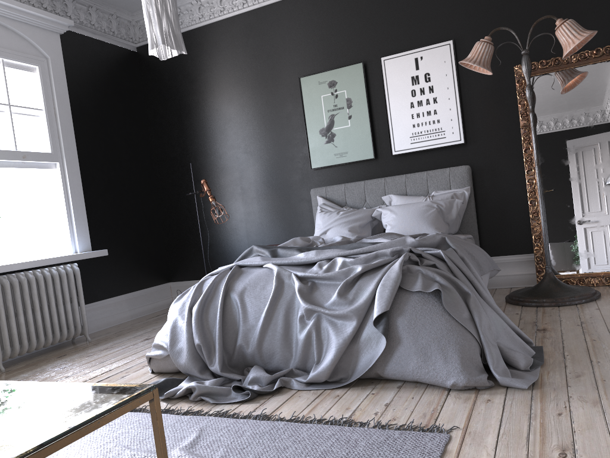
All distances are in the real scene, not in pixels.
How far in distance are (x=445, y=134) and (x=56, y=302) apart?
429 centimetres

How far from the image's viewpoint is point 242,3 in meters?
6.31

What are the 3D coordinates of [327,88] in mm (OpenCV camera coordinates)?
(260, -1711, 5989)

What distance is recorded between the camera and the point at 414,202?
5.38 metres

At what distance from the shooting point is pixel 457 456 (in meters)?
2.07

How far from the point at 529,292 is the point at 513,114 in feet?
5.99

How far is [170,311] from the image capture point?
380 centimetres

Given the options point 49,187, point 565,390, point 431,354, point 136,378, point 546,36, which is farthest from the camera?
point 49,187

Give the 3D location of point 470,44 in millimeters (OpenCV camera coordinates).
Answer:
(1686, -1981, 5368)

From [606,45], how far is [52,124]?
556 cm

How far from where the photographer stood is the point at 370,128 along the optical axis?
5821 millimetres

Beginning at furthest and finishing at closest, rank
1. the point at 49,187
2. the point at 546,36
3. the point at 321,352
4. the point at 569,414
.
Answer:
1. the point at 49,187
2. the point at 546,36
3. the point at 321,352
4. the point at 569,414

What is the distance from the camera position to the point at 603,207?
4891mm

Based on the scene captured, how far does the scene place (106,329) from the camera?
604cm

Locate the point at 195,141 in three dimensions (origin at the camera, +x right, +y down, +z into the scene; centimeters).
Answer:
(-142, -128, 685)

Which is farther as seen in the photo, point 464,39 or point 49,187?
point 49,187

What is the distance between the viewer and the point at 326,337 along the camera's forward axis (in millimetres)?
3167

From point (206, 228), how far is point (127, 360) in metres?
2.77

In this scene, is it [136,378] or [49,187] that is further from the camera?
[49,187]

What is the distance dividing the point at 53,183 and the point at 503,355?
4992 mm

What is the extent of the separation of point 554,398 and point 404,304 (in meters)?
0.90

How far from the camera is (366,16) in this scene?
19.0 feet

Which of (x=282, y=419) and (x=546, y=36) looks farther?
(x=546, y=36)
